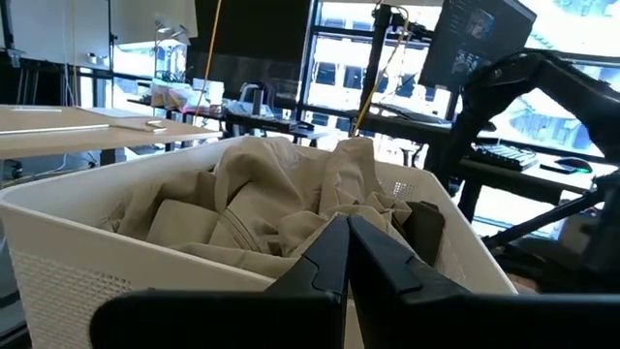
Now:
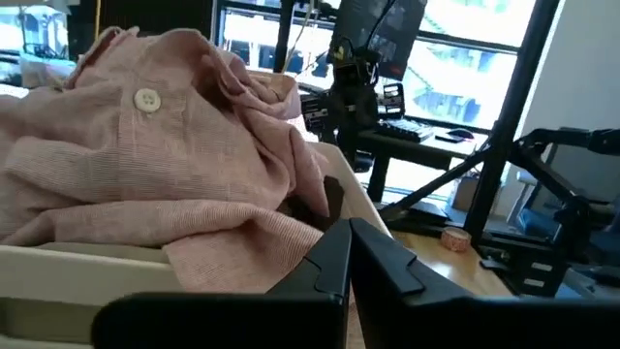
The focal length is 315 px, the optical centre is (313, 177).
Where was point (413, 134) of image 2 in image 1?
[513, 161]
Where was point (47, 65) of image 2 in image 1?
[170, 88]
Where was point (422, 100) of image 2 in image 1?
[520, 122]
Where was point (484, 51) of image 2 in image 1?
[604, 67]
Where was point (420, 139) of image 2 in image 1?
[522, 167]
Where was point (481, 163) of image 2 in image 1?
[606, 200]
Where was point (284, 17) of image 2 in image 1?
[376, 40]
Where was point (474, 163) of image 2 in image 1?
[595, 200]
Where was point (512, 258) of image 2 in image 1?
out of view
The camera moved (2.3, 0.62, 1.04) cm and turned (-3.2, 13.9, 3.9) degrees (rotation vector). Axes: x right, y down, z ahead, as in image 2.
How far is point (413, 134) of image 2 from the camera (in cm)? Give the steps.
Same point in image 1: (513, 161)
Lens distortion: small
With the camera's turn undone = (513, 161) rotated by (3.2, -13.9, -3.9) degrees = (417, 136)
Parallax in x = 417 - 413 = 4 px, too small to triangulate
Depth by eye: about 104.2 cm
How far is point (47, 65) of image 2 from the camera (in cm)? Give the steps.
Same point in image 1: (170, 88)
Lens distortion: small
With the camera's turn undone = (170, 88) rotated by (3.2, -13.9, -3.9) degrees = (52, 67)
Parallax in x = 52 - 47 = 5 px, too small to triangulate
Depth by eye: about 200.3 cm
